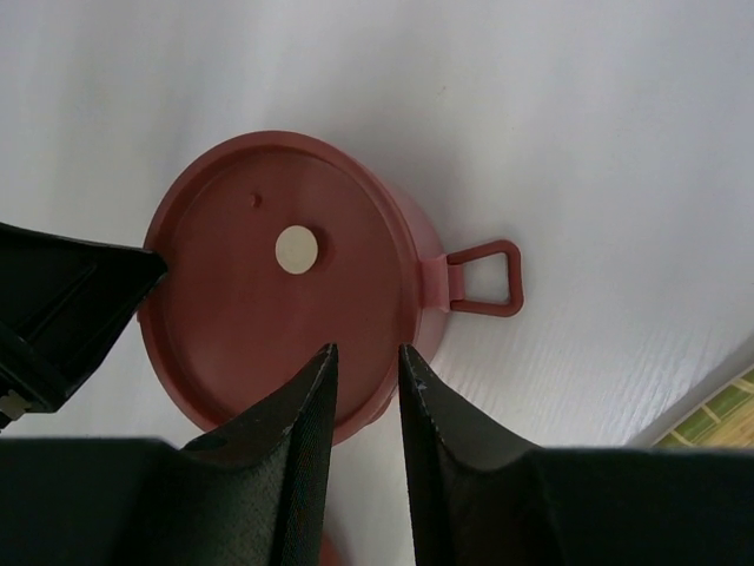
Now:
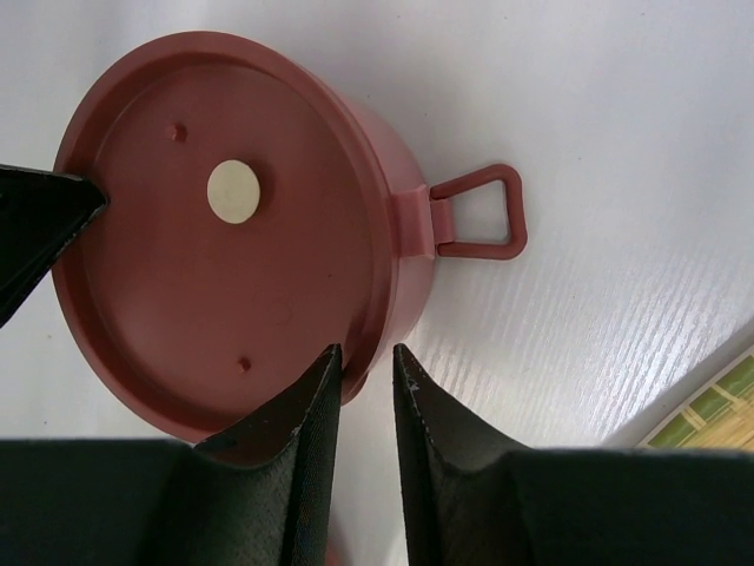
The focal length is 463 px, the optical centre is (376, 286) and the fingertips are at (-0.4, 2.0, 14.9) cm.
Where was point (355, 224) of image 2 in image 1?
[389, 281]
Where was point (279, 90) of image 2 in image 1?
[339, 177]
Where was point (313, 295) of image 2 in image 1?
[352, 334]
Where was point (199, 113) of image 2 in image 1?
[273, 189]
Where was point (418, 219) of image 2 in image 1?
[438, 280]
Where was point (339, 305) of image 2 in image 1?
[372, 344]
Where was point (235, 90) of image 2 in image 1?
[302, 173]
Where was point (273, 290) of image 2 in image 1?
[321, 329]
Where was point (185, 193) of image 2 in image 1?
[256, 248]
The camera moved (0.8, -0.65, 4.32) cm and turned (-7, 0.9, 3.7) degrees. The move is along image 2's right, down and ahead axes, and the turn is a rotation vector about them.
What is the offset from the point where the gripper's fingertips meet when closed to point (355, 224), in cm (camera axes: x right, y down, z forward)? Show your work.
In image 1: (389, 281)
Lens distortion: small
Without the rotation = (389, 281) rotated by (7, -0.9, -3.7) degrees = (380, 224)
Disparity in x = 380 − 355 = 25 px
Pixels from centre = 380 − 376 = 4 px
Depth = (focal length × move right − pixels from centre × move ahead) ÷ disparity = (463 × 0.8 − 4 × 4.32) ÷ 25 = (370.4 − 17.28) ÷ 25 = 353.12 ÷ 25 = 14.1 cm
Right of the camera = (x − centre x) × depth ÷ focal length = (355 − 376) × 14.1 ÷ 463 = -0.6 cm
Down from the camera = (y − centre y) × depth ÷ focal length = (224 − 286) × 14.1 ÷ 463 = -1.9 cm
From the fingertips = (right, down, depth) − fingertips = (-0.6, -1.9, 14.1) − (-0.4, 2.0, 14.9) = (-0.2, -3.9, -0.8) cm
Between the fingers? no
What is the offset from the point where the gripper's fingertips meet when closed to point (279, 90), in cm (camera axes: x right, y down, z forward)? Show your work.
In image 1: (339, 177)
Lens distortion: small
Without the rotation = (339, 177) rotated by (7, -0.9, -3.7) degrees = (321, 118)
Disparity in x = 321 − 279 = 42 px
Pixels from centre = 321 − 376 = -55 px
Depth = (focal length × move right − pixels from centre × move ahead) ÷ disparity = (463 × 0.8 − (-55) × 4.32) ÷ 42 = (370.4 − (-237.6)) ÷ 42 = 608 ÷ 42 = 14.5 cm
Right of the camera = (x − centre x) × depth ÷ focal length = (279 − 376) × 14.5 ÷ 463 = -3.0 cm
Down from the camera = (y − centre y) × depth ÷ focal length = (90 − 286) × 14.5 ÷ 463 = -6.1 cm
From the fingertips = (right, down, depth) − fingertips = (-3.0, -6.1, 14.5) − (-0.4, 2.0, 14.9) = (-2.6, -8.1, -0.4) cm
Between the fingers? no
